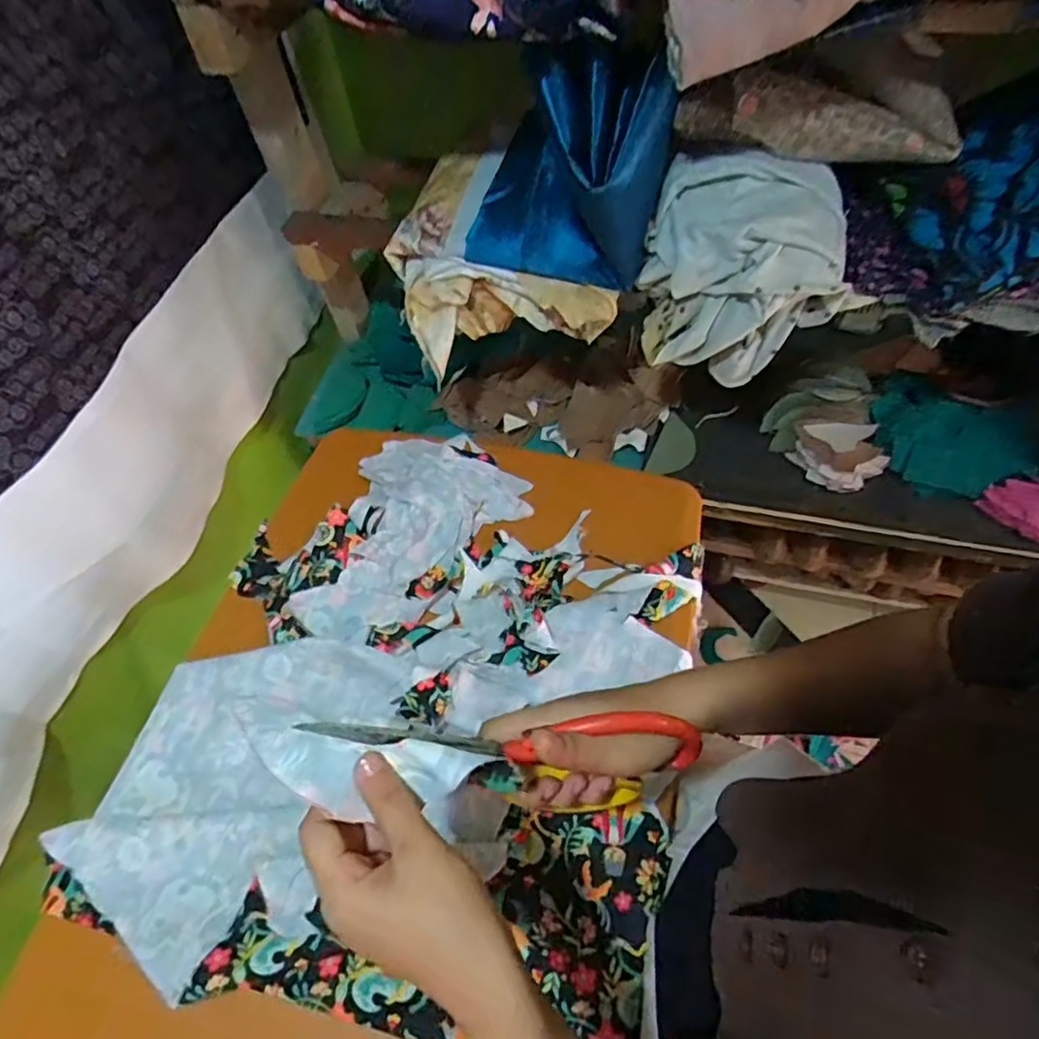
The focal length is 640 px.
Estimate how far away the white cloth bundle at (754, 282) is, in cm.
64.0
